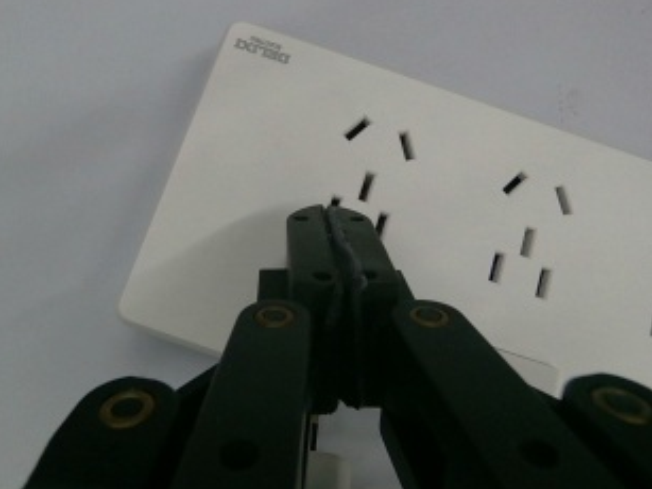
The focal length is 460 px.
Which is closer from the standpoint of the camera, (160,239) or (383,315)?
(383,315)

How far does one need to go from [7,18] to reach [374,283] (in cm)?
15.0

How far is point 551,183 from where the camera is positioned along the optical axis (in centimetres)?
12.7

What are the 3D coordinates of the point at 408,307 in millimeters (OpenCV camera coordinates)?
(14, 11, 79)

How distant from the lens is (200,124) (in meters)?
0.118

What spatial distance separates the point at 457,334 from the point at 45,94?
5.54 inches

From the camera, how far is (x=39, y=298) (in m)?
0.128

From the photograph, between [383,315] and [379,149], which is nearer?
[383,315]

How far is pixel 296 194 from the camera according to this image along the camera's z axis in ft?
0.386

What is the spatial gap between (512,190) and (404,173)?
2.9 centimetres

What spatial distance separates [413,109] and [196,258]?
7.0cm

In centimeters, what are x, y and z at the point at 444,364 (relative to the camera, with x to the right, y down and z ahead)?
(1.6, 1.7, 6.5)

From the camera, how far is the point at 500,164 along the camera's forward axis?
0.127 metres

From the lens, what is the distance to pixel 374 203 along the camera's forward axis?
120mm

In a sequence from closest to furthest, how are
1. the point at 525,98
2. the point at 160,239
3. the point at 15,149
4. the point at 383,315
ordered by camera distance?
the point at 383,315
the point at 160,239
the point at 15,149
the point at 525,98

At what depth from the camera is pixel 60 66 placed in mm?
140

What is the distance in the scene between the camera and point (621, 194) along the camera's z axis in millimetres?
130

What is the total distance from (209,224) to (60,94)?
7.4cm

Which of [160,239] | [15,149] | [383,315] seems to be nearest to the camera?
[383,315]

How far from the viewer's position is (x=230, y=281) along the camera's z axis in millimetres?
112

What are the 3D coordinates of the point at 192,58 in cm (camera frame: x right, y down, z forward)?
(-4.4, -6.1, 14.7)

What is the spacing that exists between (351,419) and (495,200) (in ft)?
0.237
